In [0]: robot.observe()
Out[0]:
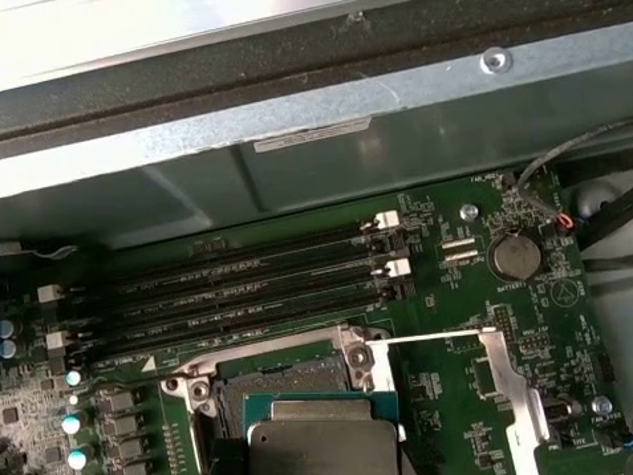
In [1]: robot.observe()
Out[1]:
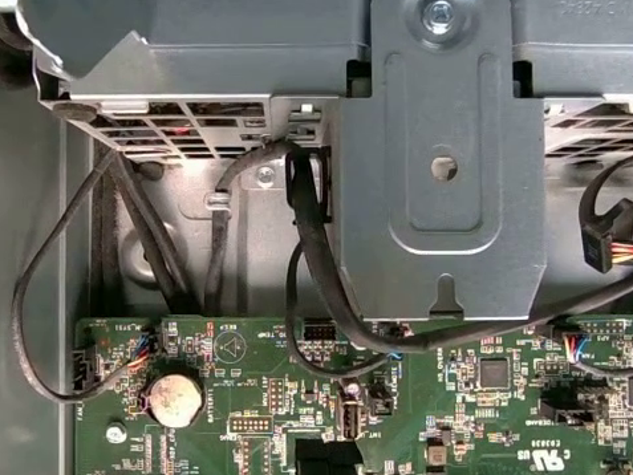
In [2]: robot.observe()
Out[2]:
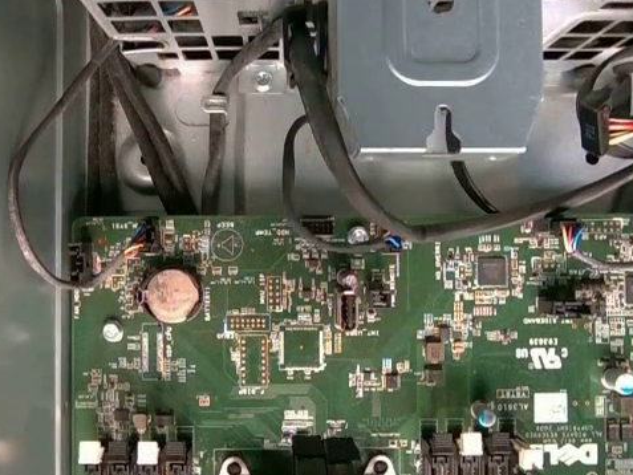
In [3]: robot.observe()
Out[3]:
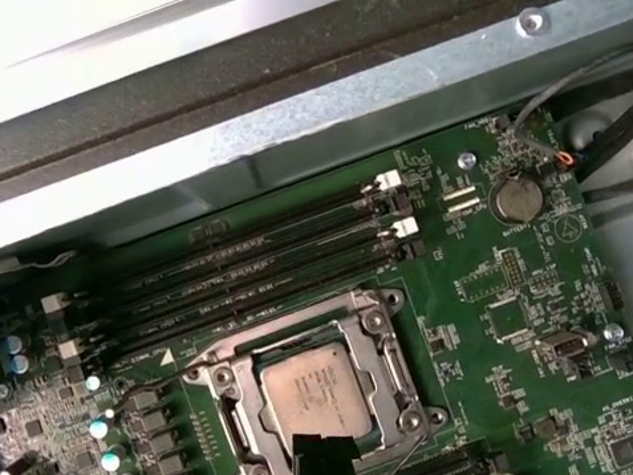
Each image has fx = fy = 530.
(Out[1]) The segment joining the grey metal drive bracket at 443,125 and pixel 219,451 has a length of 0.148 m.
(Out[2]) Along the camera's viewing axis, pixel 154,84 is 0.215 m out.
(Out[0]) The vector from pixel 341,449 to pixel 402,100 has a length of 0.097 m.
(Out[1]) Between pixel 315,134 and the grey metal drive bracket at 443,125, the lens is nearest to the grey metal drive bracket at 443,125.
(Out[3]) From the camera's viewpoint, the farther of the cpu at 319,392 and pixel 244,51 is the cpu at 319,392.
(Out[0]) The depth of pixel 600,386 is 0.235 m.
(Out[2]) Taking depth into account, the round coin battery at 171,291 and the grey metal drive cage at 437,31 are 0.127 m apart.
